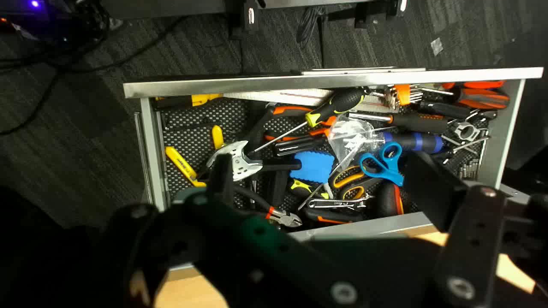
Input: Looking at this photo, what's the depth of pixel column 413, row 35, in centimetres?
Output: 139.6 centimetres
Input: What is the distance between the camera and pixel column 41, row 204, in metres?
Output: 1.162 metres
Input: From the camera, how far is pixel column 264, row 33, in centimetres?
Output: 121.2 centimetres
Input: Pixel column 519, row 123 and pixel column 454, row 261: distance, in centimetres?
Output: 216.9 centimetres
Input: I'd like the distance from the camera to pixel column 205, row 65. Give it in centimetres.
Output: 118.8 centimetres
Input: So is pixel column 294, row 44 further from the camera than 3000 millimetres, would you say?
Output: No
